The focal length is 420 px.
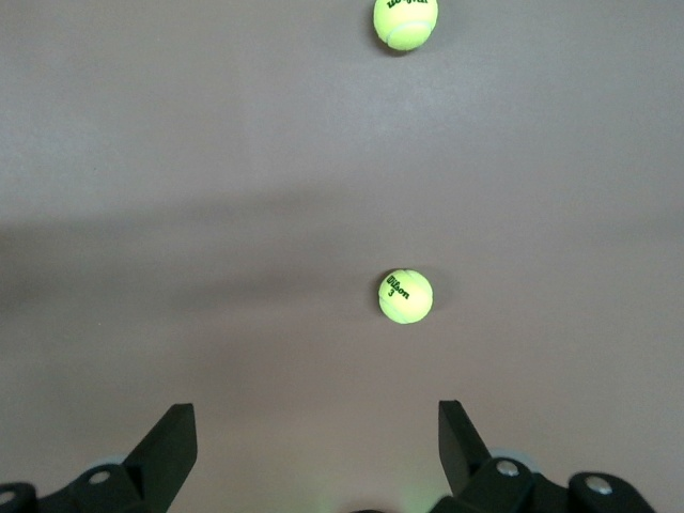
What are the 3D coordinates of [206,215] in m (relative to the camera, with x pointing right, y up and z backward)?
(-0.176, 0.055, -0.530)

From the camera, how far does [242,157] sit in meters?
0.511

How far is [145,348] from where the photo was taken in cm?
58.1

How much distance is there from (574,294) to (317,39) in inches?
18.58

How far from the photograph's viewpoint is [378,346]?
0.587 metres

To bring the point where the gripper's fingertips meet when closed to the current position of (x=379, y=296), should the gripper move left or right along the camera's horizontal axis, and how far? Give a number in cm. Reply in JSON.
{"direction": "right", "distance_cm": 5.6}

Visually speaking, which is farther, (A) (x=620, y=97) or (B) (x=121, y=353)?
(B) (x=121, y=353)

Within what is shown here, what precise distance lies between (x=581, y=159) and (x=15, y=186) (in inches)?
28.09

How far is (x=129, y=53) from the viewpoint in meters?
0.476

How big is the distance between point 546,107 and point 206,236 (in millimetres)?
454

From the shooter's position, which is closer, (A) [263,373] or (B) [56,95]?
(B) [56,95]

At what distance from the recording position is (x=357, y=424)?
24.50 inches

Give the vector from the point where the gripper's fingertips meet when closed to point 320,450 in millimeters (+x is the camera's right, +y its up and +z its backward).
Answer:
(-27, -236, -470)

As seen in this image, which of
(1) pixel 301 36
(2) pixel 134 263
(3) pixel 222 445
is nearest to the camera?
(1) pixel 301 36

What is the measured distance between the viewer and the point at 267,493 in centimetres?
65.5

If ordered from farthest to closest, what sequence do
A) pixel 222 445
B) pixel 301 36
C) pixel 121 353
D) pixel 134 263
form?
pixel 222 445 → pixel 121 353 → pixel 134 263 → pixel 301 36

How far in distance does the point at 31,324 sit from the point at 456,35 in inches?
26.32

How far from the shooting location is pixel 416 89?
1.615 feet

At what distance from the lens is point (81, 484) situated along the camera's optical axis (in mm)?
101

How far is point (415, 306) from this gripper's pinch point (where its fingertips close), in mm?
352

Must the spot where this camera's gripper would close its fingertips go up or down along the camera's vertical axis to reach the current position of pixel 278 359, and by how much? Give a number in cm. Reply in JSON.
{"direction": "down", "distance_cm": 8.5}

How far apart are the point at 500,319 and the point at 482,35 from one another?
1.191 ft

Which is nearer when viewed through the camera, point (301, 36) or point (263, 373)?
point (301, 36)

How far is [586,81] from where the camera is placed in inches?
19.38

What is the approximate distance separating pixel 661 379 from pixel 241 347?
0.619 metres

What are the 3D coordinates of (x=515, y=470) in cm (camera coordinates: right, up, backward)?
(4.2, -5.3, -10.2)

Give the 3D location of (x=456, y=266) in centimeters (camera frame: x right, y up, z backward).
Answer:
(15.1, -1.1, -55.5)
